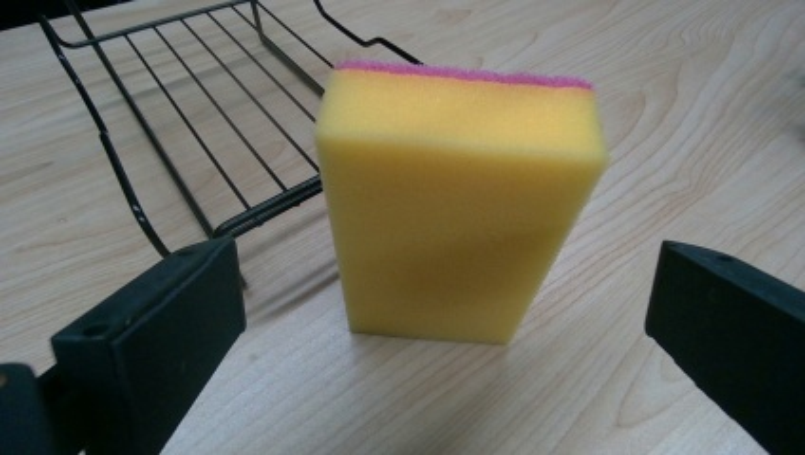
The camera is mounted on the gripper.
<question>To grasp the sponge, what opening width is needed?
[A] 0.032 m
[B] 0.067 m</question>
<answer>[B]</answer>
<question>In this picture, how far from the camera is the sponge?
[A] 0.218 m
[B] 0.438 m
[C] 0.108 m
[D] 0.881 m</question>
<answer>[C]</answer>
